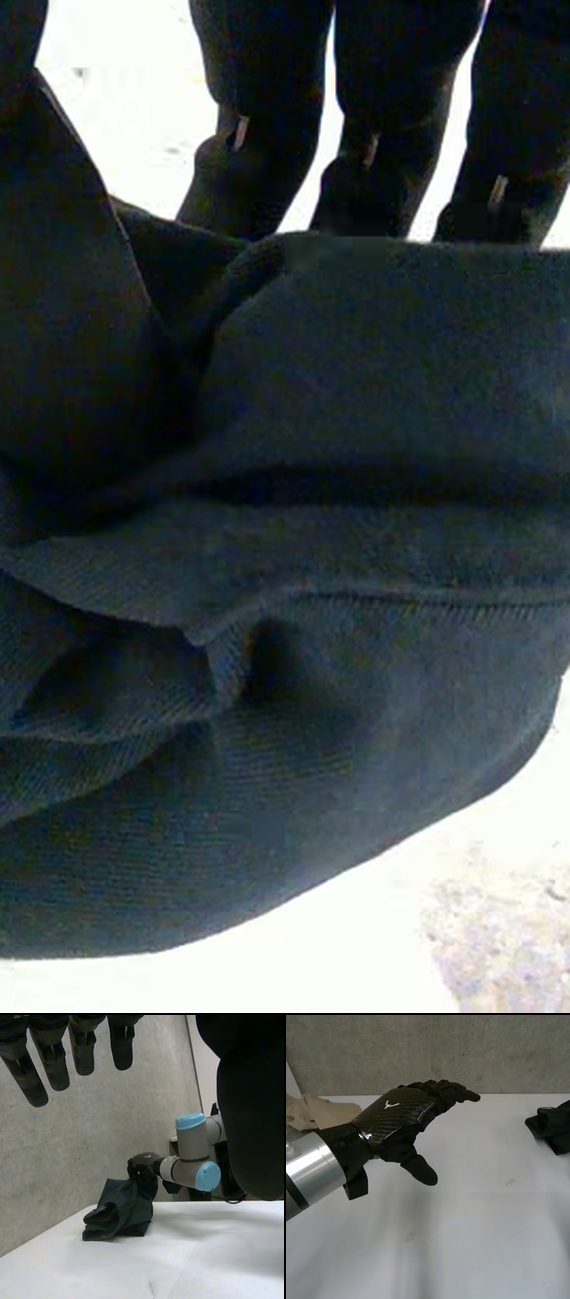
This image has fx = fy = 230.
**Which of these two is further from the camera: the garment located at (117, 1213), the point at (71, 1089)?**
The point at (71, 1089)

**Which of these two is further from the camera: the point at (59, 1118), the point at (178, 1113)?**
The point at (178, 1113)

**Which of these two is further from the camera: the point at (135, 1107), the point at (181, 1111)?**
The point at (181, 1111)

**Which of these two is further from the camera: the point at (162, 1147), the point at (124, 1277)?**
The point at (162, 1147)

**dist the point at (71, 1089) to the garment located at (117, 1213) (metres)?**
0.63 meters

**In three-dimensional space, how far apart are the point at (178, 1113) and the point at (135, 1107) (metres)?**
0.74 meters

